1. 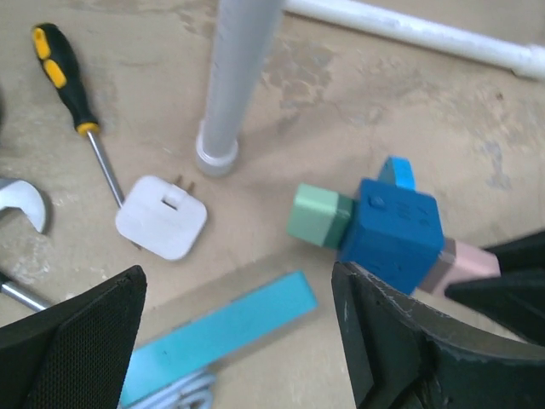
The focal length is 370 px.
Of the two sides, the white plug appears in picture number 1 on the left.
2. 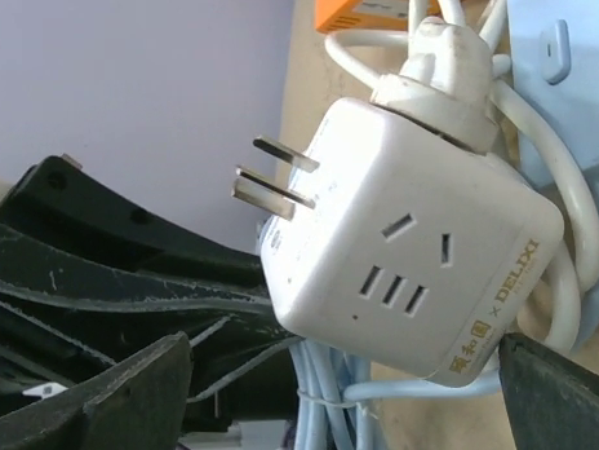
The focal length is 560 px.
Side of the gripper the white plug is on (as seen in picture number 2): right
